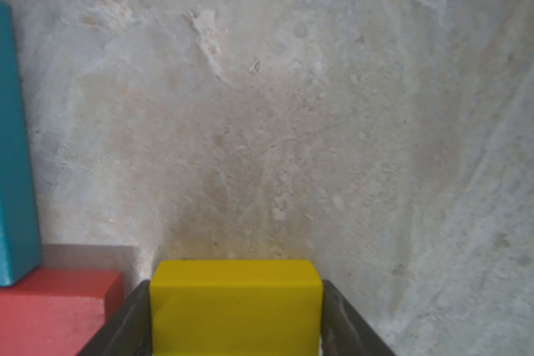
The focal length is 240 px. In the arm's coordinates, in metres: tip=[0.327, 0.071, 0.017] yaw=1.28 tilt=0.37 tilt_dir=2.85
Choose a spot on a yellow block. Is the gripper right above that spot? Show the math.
Yellow block: at (228, 307)
Going straight down, the gripper lands at: (235, 291)
Offset right in the image ≈ -0.002 m
Offset up in the image ≈ 0.004 m
Image right, in the arm's axes = (cos(yaw), sin(yaw)) = (cos(1.28), sin(1.28)) = (0.287, 0.958)
Image up, in the arm's axes = (-sin(yaw), cos(yaw)) = (-0.958, 0.287)
Move = offset right × image right + offset up × image up = -0.002 × (0.287, 0.958) + 0.004 × (-0.958, 0.287) = (-0.004, -0.001) m
Goal = tip + move = (0.327, 0.071) + (-0.004, -0.001) = (0.323, 0.070) m
Length of the move = √((-0.004)² + (-0.001)²) = 0.004 m
Lined up (within 0.02 m)? 0.004 < 0.02, so yes
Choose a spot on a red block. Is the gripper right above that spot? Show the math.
Red block: at (43, 316)
Going straight down, the gripper lands at: (235, 291)
Offset right in the image ≈ -0.068 m
Offset up in the image ≈ -0.004 m
Image right, in the arm's axes = (cos(yaw), sin(yaw)) = (cos(1.28), sin(1.28)) = (0.287, 0.958)
Image up, in the arm's axes = (-sin(yaw), cos(yaw)) = (-0.958, 0.287)
Move = offset right × image right + offset up × image up = -0.068 × (0.287, 0.958) + (-0.004) × (-0.958, 0.287) = (-0.016, -0.066) m
Goal = tip + move = (0.327, 0.071) + (-0.016, -0.066) = (0.311, 0.005) m
Length of the move = √((-0.016)² + (-0.066)²) = 0.068 m
Lined up (within 0.02 m)? 0.068 ≥ 0.02, so no
